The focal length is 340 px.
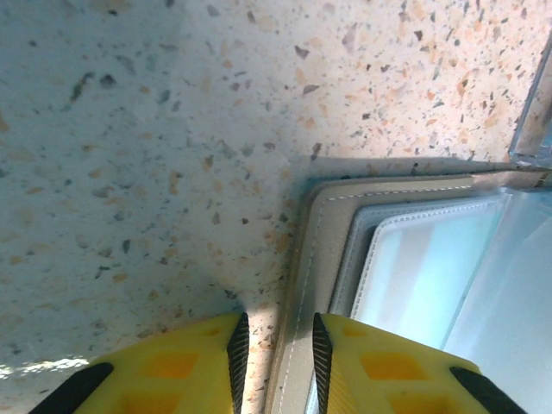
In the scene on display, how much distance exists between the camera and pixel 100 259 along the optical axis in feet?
0.219

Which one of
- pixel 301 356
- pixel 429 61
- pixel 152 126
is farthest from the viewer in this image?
pixel 301 356

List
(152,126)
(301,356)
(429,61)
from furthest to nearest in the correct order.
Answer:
(301,356), (429,61), (152,126)

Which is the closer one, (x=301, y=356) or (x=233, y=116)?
(x=233, y=116)

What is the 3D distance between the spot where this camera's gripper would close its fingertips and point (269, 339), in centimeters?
1.0

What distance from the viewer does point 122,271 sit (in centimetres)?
7.0

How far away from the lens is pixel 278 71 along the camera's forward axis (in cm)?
6.6

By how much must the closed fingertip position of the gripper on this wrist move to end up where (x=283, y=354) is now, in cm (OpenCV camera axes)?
(0.1, 1.0, 0.6)

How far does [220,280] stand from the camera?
0.271 feet

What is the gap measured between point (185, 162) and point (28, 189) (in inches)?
1.04

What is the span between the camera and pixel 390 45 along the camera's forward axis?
0.245 feet

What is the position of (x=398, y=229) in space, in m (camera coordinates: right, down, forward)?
(0.035, 0.007, 0.097)

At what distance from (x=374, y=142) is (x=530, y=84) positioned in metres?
0.061

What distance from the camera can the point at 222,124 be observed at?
0.216 ft

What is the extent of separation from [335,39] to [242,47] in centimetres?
2.0

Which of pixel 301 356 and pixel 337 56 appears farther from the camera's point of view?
pixel 301 356

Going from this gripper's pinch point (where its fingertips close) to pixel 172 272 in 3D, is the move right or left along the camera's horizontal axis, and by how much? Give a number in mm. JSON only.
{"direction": "left", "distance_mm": 25}

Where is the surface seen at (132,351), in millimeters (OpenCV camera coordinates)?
(-29, 29, 67)

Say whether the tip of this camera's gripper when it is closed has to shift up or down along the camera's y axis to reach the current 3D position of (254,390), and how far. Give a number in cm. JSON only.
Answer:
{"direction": "down", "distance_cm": 2.5}

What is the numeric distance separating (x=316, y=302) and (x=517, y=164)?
89 mm

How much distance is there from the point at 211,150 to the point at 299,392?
0.288 feet

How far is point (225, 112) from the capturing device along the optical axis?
6.5cm

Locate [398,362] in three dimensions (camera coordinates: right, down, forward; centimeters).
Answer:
(2.4, 3.0, 6.5)

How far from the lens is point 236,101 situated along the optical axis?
6.5cm

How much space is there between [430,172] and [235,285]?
0.066 meters

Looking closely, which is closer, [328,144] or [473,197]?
[328,144]

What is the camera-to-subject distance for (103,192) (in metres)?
0.062
